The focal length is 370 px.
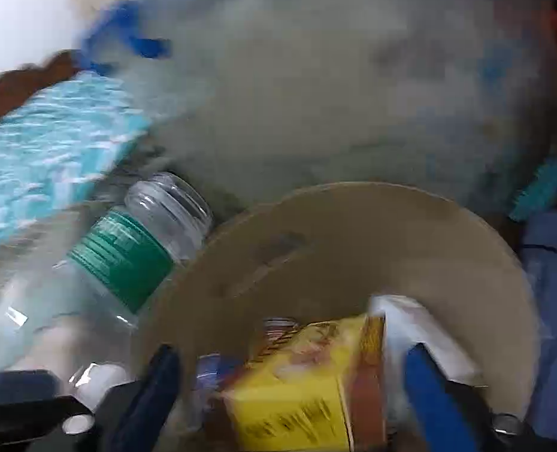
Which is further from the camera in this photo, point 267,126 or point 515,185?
point 515,185

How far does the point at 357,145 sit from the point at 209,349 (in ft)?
0.53

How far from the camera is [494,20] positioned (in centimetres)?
22.3

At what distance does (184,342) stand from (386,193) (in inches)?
6.11

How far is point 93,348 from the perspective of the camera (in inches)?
8.40

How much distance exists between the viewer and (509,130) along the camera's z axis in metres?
0.30

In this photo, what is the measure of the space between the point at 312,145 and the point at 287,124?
0.02 meters

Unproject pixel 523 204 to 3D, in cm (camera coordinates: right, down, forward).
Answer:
(32.3, -3.6, 41.4)

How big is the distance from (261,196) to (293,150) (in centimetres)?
9.0

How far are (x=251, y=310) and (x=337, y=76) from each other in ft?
0.53

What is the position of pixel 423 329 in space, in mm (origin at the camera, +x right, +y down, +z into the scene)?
(87, 61, 203)

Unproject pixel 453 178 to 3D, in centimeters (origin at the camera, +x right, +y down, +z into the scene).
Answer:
(12.7, -3.7, 24.9)

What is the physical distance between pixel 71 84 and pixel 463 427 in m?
2.25

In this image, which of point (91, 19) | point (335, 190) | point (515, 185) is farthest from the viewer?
point (91, 19)

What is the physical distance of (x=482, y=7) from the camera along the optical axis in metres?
0.20

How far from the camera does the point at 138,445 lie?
71 mm

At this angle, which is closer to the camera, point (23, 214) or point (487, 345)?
point (487, 345)

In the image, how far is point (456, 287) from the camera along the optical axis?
0.666 ft

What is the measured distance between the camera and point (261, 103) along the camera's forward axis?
243 millimetres

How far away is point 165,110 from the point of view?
0.36m

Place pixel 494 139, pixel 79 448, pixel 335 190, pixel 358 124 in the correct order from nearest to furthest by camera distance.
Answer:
pixel 79 448, pixel 358 124, pixel 335 190, pixel 494 139

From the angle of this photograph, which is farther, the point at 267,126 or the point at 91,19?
the point at 91,19

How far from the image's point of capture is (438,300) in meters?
0.22
